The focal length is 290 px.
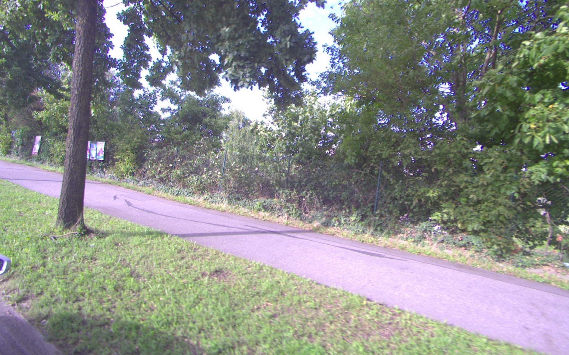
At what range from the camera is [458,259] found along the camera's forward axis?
19.8ft

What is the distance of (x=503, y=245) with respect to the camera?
558 cm

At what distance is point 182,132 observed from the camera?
45.8 feet

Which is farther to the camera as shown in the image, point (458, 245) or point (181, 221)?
point (181, 221)

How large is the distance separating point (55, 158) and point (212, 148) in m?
9.88

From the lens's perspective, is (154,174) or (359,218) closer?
(359,218)

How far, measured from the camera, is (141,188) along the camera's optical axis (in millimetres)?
12002

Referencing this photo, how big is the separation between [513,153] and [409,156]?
197 centimetres

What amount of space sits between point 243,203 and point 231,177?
3.39 feet

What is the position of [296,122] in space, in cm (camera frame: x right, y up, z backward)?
(41, 237, -1143)

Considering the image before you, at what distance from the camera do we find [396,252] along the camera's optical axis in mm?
6187

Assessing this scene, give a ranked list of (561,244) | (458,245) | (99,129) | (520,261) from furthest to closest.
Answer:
(99,129), (561,244), (458,245), (520,261)

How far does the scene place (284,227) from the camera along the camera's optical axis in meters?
7.70

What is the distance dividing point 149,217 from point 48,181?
24.7ft

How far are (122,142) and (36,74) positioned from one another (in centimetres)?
394

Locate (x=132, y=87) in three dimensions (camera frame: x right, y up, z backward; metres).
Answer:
(-3.94, 2.42, -7.50)

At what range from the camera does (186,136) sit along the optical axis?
14.1m

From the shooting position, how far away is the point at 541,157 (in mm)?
6604

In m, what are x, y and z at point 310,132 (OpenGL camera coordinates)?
(0.86, 1.77, -10.08)

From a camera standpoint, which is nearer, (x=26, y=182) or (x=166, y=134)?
(x=26, y=182)

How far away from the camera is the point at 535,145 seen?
5.55 meters

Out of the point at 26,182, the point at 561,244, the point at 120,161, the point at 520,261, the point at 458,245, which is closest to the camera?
the point at 520,261

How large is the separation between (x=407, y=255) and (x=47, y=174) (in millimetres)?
16451
